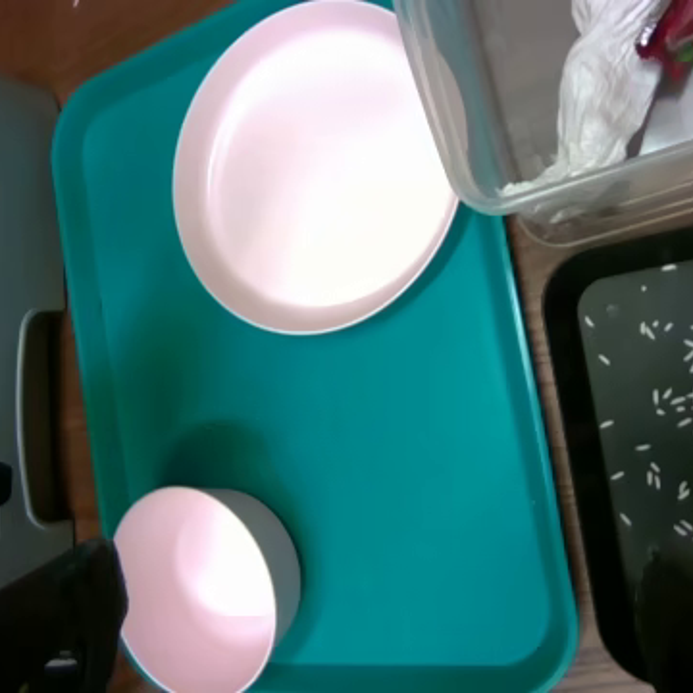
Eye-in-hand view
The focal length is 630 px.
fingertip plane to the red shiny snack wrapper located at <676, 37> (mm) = 216
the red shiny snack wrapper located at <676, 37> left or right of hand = right
